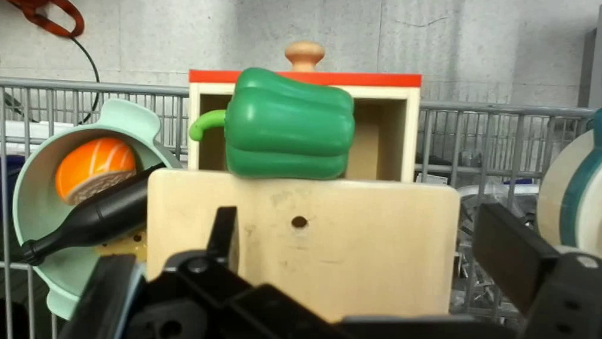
How far into the scene is the pale green bowl near (38, 205), counting from the camera? Report lengths in m. Return JSON.
Answer:
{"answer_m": 0.288}
Less than 2 m from the camera: is that where the spot at pixel (529, 195) is? Return JSON.
Answer:
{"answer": true}
Along the viewing direction, how far away is the spot at pixel (290, 18)? Report lengths in m. Return JSON.
Answer:
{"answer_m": 0.981}
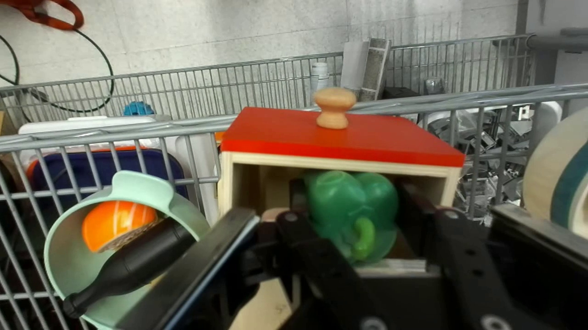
How far into the scene is the green pepper plush toy near (337, 197), counting from the camera? Report lengths in m. Return JSON.
Answer:
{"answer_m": 0.141}
Less than 0.11 m from the camera: is that where the spot at pixel (91, 310) is? Return JSON.
Answer:
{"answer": false}
Along the viewing direction, how far away is the black bottle near (133, 263)? Report lengths in m. Return JSON.
Answer:
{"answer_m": 0.234}
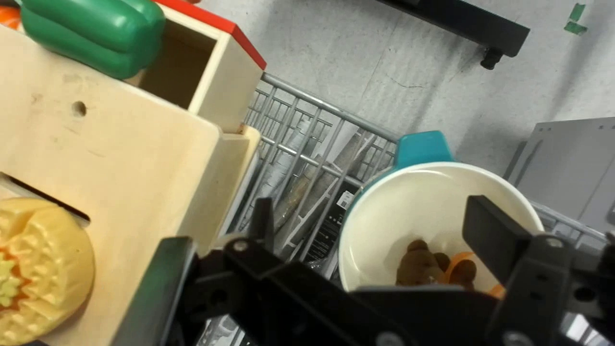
How far into the scene is the wooden box near (144, 158), counting from the camera? Report lengths in m. Return JSON.
Answer:
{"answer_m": 0.178}
Less than 0.49 m from the camera: is that where the spot at pixel (571, 114) is? Return JSON.
Answer:
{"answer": false}
Along the viewing direction, how far away is the spot at pixel (569, 57)? Report lengths in m. Return JSON.
Answer:
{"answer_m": 0.901}
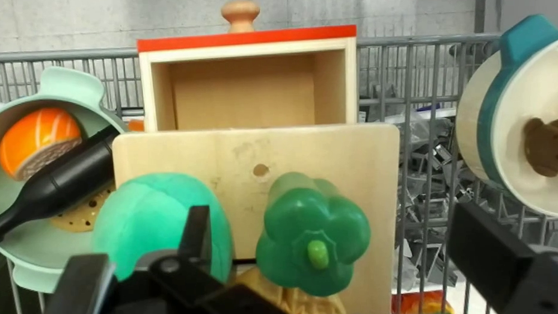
How far into the scene is the light green ball near (137, 217), counting from the camera? Report lengths in m. Return JSON.
Answer:
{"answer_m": 0.175}
Less than 0.33 m from the camera: is that where the spot at pixel (460, 266) is? Return JSON.
Answer:
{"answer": true}
Along the viewing direction, how far away is the spot at pixel (26, 230)? Report lengths in m. Return JSON.
Answer:
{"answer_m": 0.296}
